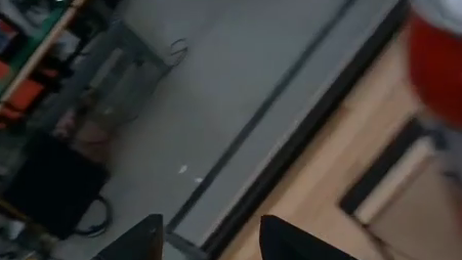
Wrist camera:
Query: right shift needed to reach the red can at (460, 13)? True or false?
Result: true
